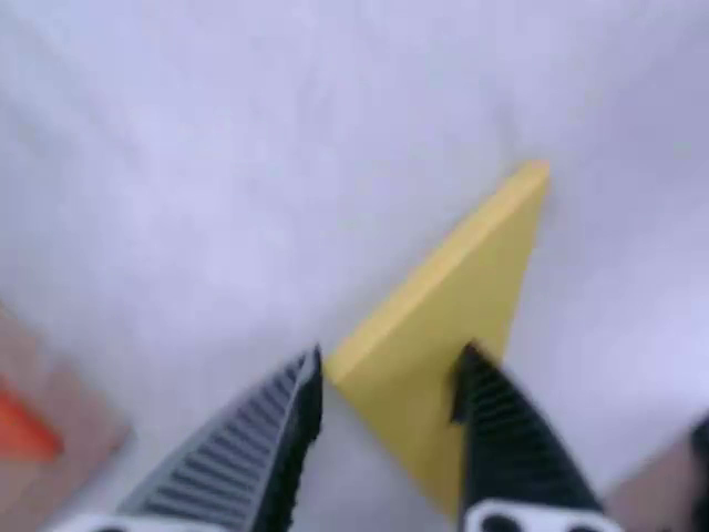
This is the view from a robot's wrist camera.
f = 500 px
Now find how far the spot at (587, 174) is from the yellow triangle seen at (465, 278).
35 millimetres.
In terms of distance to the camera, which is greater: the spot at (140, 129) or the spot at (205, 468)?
The spot at (140, 129).
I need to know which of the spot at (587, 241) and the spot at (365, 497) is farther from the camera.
The spot at (365, 497).
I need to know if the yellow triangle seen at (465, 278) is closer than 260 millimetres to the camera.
Yep.
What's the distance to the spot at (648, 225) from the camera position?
115 millimetres.
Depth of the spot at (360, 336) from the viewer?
122 millimetres.
